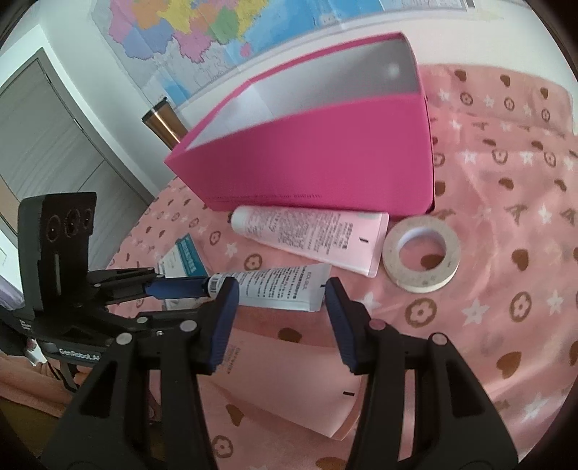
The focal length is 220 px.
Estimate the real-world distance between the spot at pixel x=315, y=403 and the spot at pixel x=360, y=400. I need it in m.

0.027 m

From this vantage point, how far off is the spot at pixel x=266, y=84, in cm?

34.8 cm

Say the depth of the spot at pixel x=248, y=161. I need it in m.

0.185 m

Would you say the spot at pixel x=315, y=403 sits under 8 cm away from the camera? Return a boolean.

false

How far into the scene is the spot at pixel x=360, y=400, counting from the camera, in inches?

3.6 in

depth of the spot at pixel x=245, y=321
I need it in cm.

17.4 cm

